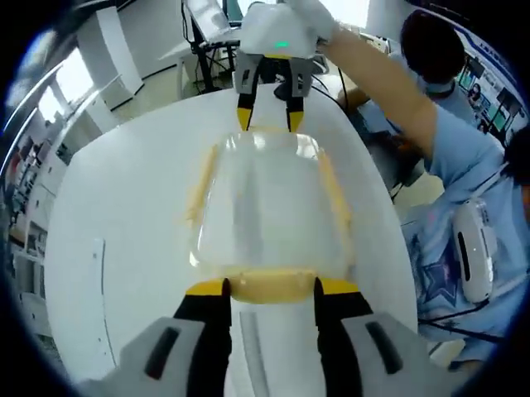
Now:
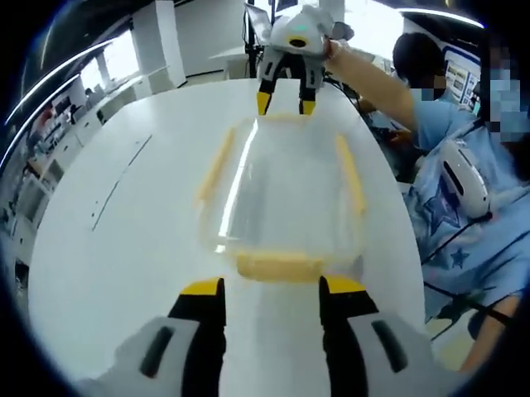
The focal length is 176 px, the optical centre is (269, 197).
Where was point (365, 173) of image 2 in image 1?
[383, 288]
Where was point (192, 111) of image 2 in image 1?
[136, 187]
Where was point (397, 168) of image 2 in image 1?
[393, 177]
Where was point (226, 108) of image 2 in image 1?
[177, 181]
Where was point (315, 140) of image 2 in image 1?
[320, 248]
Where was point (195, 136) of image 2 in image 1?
[153, 257]
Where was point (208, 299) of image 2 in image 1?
on the gripper
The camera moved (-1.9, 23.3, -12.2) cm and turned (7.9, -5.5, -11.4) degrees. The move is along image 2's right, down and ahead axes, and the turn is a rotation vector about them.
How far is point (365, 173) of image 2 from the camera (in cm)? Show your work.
Same point in image 1: (383, 288)
Lens distortion: too large to triangulate
Depth by eye ≈ 27.6 cm
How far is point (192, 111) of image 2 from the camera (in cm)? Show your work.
Same point in image 1: (136, 187)
Lens distortion: too large to triangulate
Depth by eye ≈ 45.3 cm
